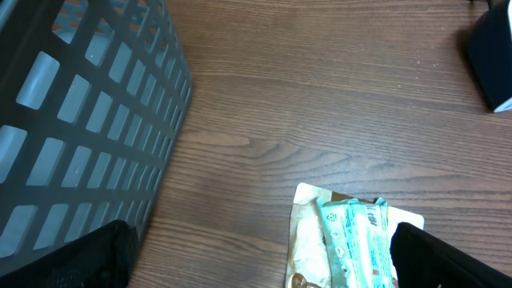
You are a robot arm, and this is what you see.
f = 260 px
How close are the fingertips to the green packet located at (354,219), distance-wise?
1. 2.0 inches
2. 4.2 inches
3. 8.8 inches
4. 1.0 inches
3
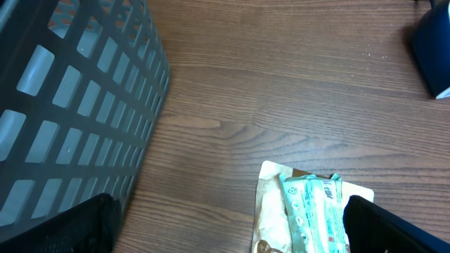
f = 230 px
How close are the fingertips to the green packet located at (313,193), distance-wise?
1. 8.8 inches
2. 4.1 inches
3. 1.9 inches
1
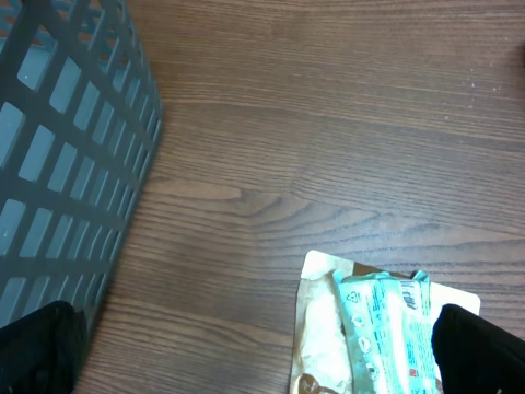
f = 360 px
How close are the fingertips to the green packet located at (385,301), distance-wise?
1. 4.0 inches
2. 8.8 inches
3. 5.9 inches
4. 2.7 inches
2
